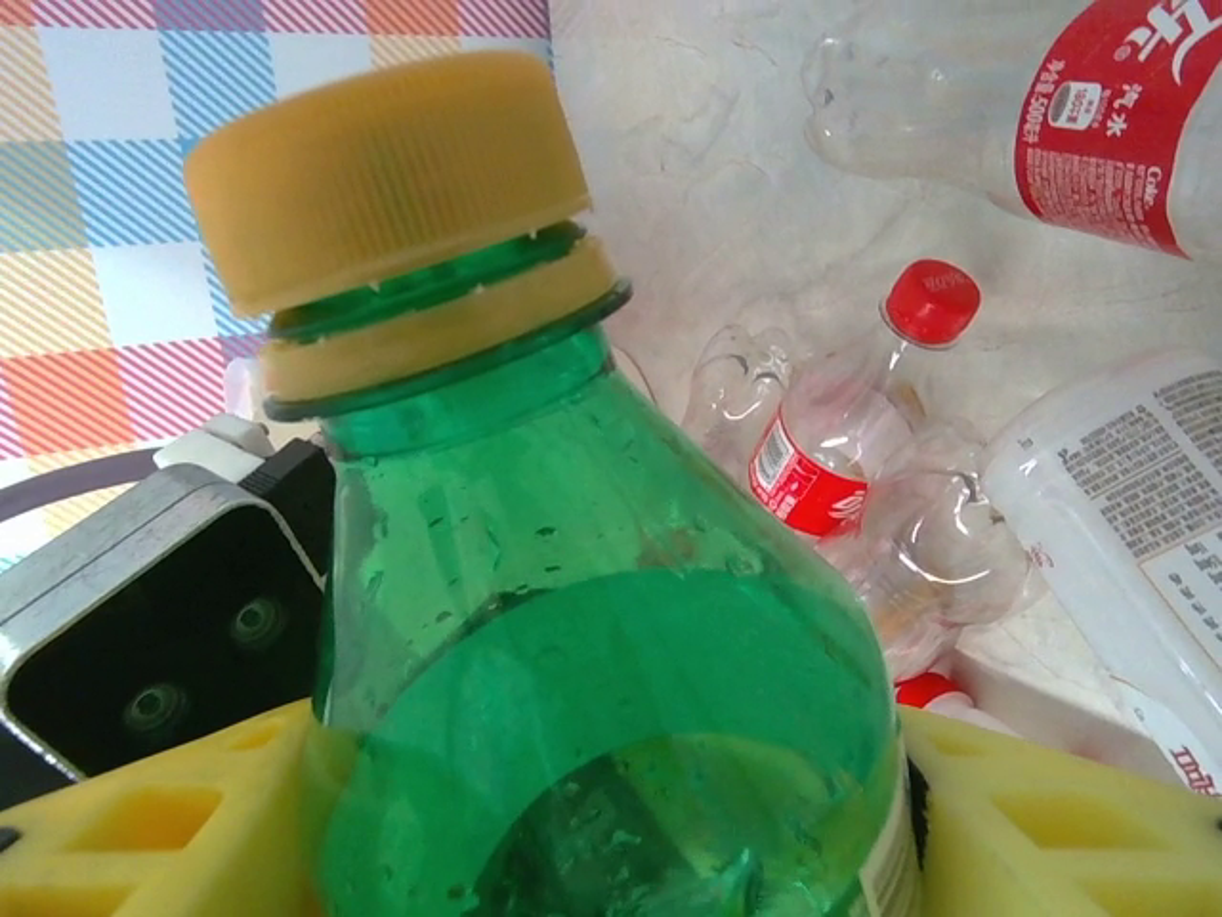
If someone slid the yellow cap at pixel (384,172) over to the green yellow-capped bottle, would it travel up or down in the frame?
Down.

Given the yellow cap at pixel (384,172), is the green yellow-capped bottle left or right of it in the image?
Right.

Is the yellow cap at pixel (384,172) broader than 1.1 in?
No.

